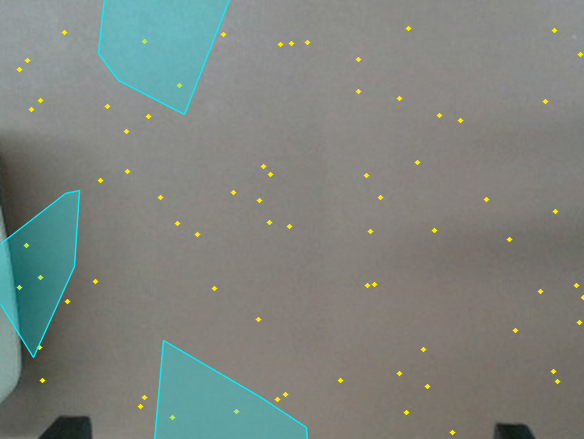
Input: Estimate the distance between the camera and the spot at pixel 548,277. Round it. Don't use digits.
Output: fifty-seven centimetres
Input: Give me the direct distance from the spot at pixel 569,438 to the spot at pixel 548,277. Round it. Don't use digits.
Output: fifteen centimetres
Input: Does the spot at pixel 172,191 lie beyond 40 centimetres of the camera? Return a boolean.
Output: true
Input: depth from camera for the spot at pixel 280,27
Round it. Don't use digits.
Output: fifty-four centimetres
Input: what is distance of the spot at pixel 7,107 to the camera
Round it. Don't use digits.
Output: fifty-seven centimetres
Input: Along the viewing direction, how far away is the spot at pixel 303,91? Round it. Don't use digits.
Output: fifty-five centimetres
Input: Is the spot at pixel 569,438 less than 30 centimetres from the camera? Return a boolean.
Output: false
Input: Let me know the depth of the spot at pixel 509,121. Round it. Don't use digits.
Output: fifty-four centimetres
